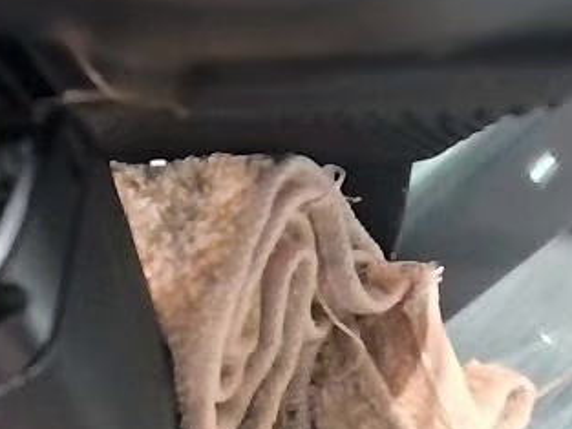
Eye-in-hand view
Which is further off, the point at <231, 282> or the point at <233, 72>? Return JSON. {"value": "point at <231, 282>"}
From this vantage point, how far off is the point at <216, 145>? Measure in mm. Return JSON. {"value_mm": 80}
So how far away from us is the point at <101, 356> in this picture? Measure in mm. Return JSON. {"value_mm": 61}
Do you think the point at <167, 48> or the point at <169, 132> is closer to the camera? Return JSON. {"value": "point at <167, 48>"}
The point at <231, 282> and the point at <233, 72>: distance? Measure in mm. Return JSON. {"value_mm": 32}
Is the gap between the camera and the point at <205, 119> smaller than 40 mm? Return JSON. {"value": false}
